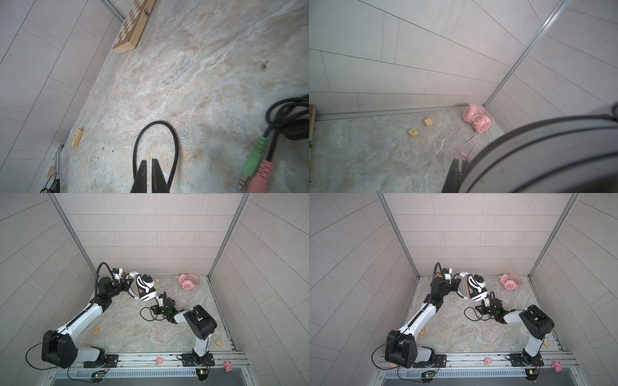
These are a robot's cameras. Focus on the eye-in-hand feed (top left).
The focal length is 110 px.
**Question:** how far do I still have to push forward to be even with the wooden chessboard box located at [132, 28]
Answer in mm. Format: JSON
**Answer:** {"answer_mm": 355}

**Question:** Identify whether the wooden chessboard box located at [132, 28] is left or right of the gripper in the image. Format: JSON
**Answer:** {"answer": "left"}

**Question:** Operator here: in the gripper camera, should I jog up or down to aim at the wooden chessboard box located at [132, 28]? Format: JSON
**Answer:** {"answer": "up"}

